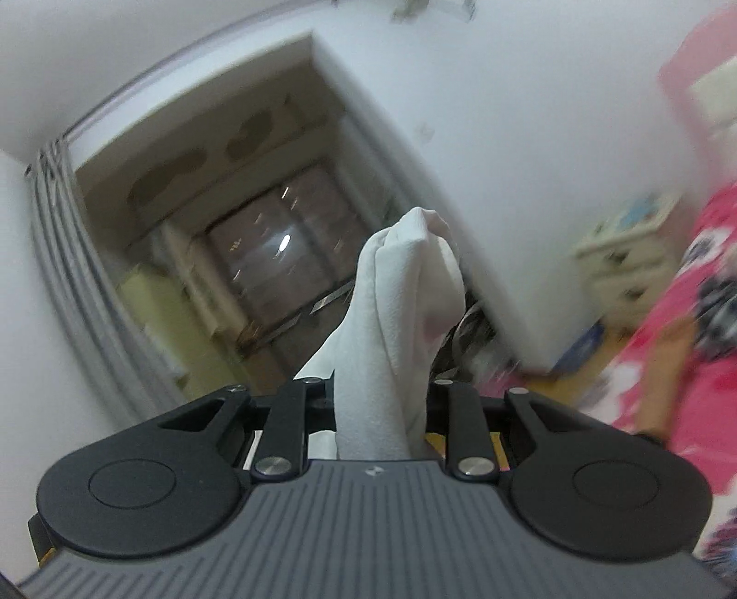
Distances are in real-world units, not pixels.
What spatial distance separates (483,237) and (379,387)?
1.668 meters

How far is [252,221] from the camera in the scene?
3460mm

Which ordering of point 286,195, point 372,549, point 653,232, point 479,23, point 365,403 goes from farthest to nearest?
point 286,195
point 479,23
point 653,232
point 365,403
point 372,549

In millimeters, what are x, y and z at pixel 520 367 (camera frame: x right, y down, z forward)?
(872, 457, 1910)

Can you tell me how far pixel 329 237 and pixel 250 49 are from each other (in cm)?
217.1

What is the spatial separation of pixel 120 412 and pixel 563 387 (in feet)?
7.222

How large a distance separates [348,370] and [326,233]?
3.557 m

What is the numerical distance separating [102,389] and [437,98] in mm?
2226

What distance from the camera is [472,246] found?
1660 millimetres

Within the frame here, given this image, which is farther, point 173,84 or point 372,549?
point 173,84

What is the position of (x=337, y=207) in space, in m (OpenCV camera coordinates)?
(-0.395, -0.886, 3.562)

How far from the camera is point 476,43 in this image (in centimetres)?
147.4

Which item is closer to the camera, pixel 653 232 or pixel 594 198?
pixel 653 232

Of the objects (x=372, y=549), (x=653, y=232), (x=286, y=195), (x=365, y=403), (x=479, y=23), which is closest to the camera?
(x=372, y=549)

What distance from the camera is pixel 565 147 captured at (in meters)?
1.452

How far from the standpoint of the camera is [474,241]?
1642 mm

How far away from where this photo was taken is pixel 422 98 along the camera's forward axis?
166.1 cm

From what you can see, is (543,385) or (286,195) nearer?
(543,385)

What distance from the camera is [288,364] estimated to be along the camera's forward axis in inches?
129.86

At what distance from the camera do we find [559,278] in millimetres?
1617

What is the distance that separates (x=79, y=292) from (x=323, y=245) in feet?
8.483

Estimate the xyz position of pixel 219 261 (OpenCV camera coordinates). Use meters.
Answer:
(-1.646, -0.317, 3.391)

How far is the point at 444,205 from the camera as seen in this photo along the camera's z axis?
1.705 m
